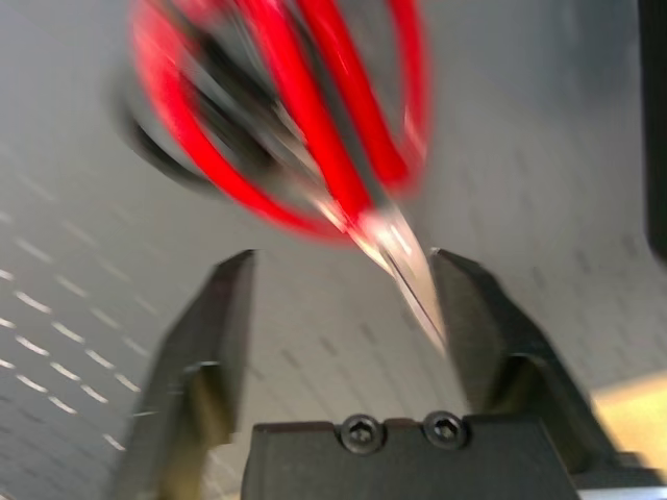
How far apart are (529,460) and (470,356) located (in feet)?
0.160

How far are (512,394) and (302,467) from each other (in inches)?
2.33

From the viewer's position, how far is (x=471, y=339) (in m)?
0.110

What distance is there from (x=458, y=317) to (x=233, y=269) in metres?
0.067

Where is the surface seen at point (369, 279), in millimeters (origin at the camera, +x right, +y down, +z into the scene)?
(17, 13, 198)

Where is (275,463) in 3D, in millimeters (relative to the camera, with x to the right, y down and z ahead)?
(-9, 32, 62)

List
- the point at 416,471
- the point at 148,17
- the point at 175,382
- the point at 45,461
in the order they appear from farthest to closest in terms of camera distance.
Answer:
1. the point at 45,461
2. the point at 148,17
3. the point at 175,382
4. the point at 416,471

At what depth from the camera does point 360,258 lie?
0.192m

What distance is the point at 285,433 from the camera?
0.217 feet

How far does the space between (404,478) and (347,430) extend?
1.1 cm

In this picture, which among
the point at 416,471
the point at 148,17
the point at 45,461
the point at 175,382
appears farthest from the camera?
the point at 45,461

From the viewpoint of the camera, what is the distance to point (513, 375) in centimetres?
9.5

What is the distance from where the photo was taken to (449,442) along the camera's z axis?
0.214 ft

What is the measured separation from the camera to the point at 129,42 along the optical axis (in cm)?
14.3

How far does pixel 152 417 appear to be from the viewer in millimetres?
78

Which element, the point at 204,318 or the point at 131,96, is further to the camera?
the point at 131,96

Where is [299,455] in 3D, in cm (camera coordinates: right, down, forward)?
(-0.5, 3.1, 6.3)

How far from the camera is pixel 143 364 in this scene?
0.211 meters

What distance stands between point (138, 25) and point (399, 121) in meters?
0.101

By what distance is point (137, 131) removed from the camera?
0.515 ft

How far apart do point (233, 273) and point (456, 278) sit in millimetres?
65

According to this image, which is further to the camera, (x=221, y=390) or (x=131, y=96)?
(x=131, y=96)
